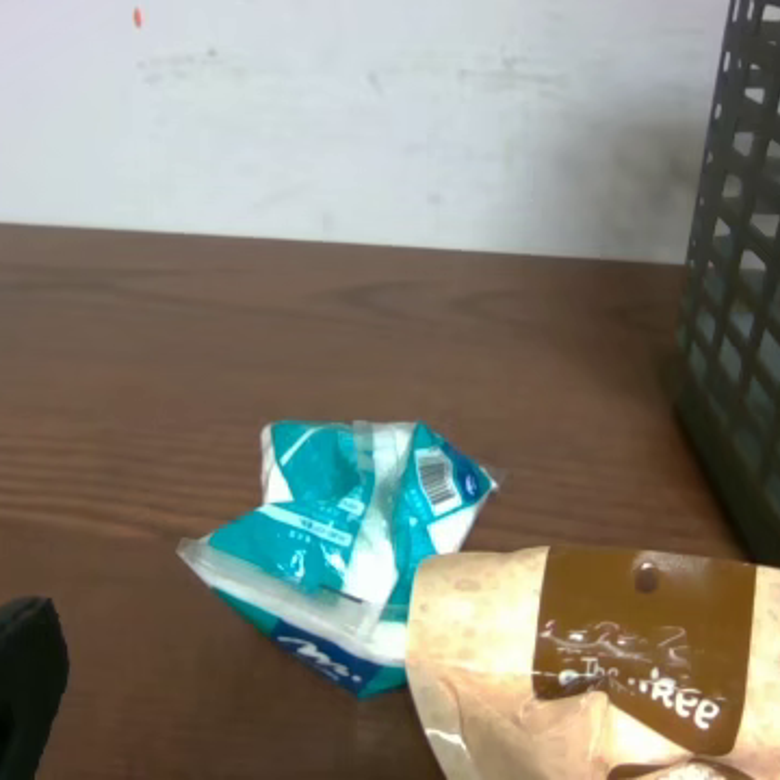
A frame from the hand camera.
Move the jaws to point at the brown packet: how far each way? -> 67 mm to the right and 107 mm down
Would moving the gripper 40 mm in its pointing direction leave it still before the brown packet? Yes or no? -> yes
